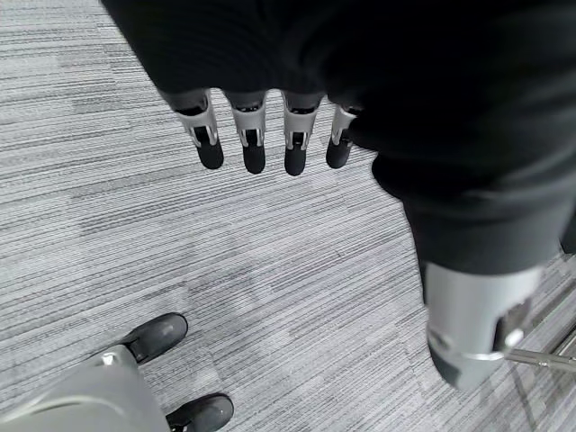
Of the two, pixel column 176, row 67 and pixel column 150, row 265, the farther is pixel column 150, row 265.
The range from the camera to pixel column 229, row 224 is 638 mm.
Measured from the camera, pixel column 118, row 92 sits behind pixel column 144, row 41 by 546 mm.
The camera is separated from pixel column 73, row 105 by 575 mm.
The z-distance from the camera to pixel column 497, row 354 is 79 mm.
